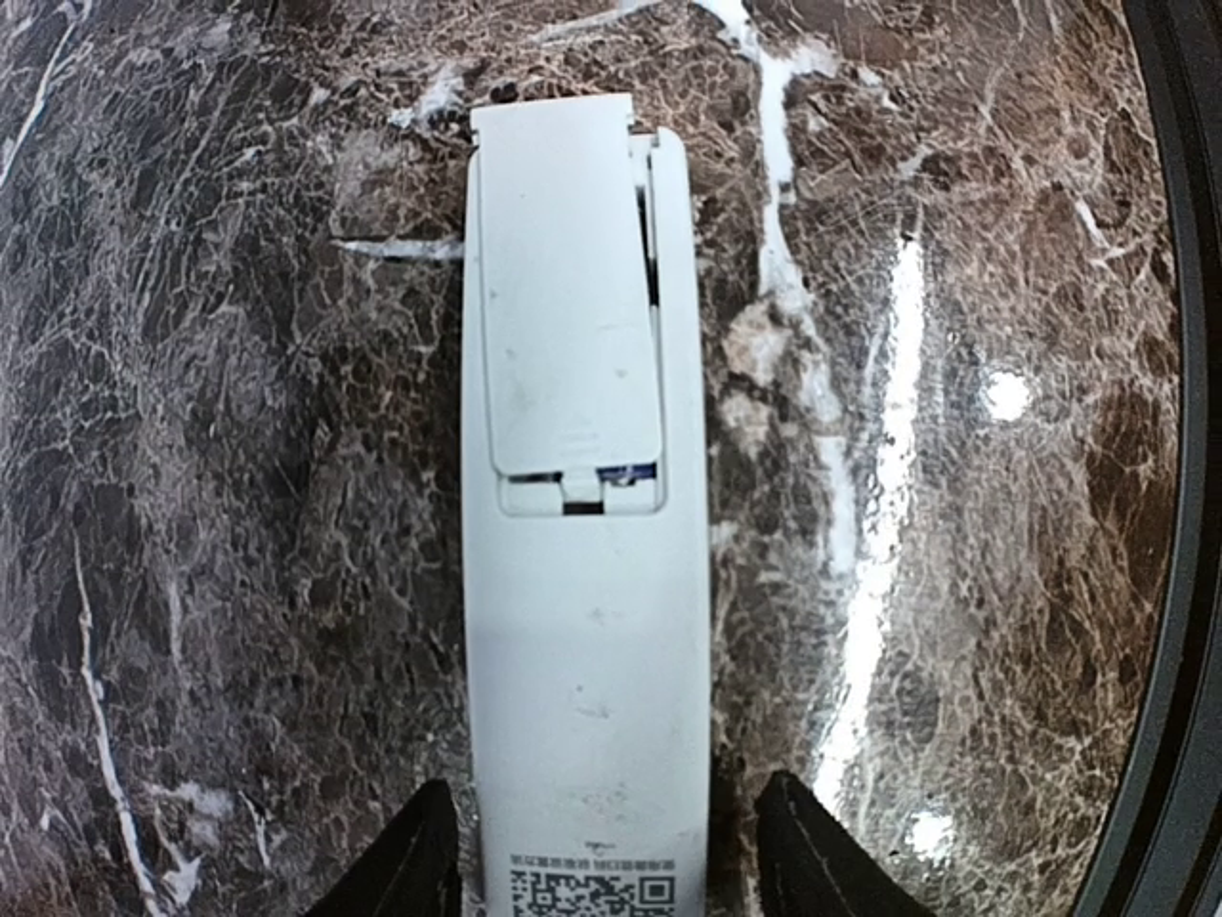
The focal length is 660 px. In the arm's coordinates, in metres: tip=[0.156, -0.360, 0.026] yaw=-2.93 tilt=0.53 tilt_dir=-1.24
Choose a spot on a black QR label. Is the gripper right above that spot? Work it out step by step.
Black QR label: at (541, 893)
Spot straight below the gripper: (610, 808)
Error right in the picture ~ -0.010 m
Error up in the picture ~ -0.013 m
Picture right, in the arm's axes = (cos(yaw), sin(yaw)) = (cos(-2.93), sin(-2.93)) = (-0.978, -0.210)
Picture up, in the arm's axes = (-sin(yaw), cos(yaw)) = (0.210, -0.978)
Move = error right * picture right + error up * picture up = -0.010 * (-0.978, -0.210) + (-0.013) * (0.210, -0.978) = (0.007, 0.015) m
Goal = tip + move = (0.156, -0.360) + (0.007, 0.015) = (0.163, -0.345) m
Length of the move = sqrt(0.007**2 + 0.015**2) = 0.017 m
Lined up (within 0.02 m)? 0.017 < 0.02, so yes
